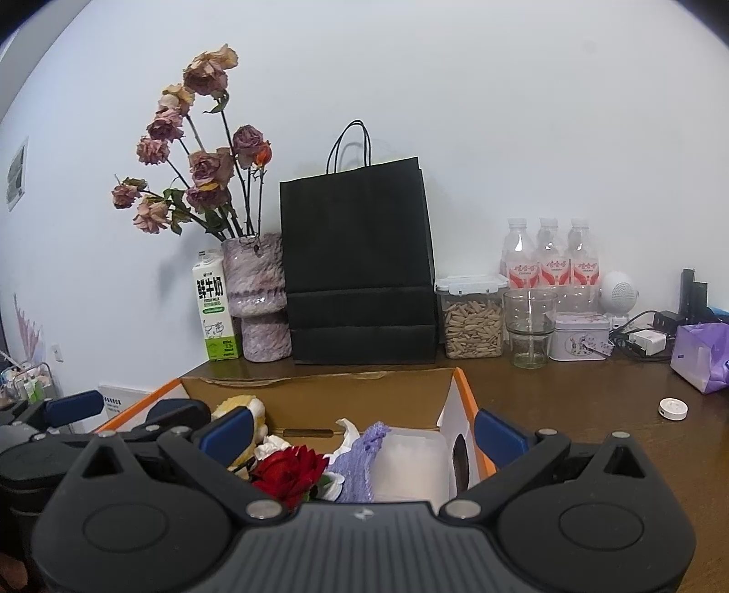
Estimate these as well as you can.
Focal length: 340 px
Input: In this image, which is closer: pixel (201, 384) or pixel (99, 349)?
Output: Pixel (201, 384).
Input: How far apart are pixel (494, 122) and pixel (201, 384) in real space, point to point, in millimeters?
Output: ~641 millimetres.
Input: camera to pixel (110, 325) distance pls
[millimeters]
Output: ~908 millimetres.
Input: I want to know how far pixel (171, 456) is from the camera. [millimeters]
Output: ~69 millimetres.
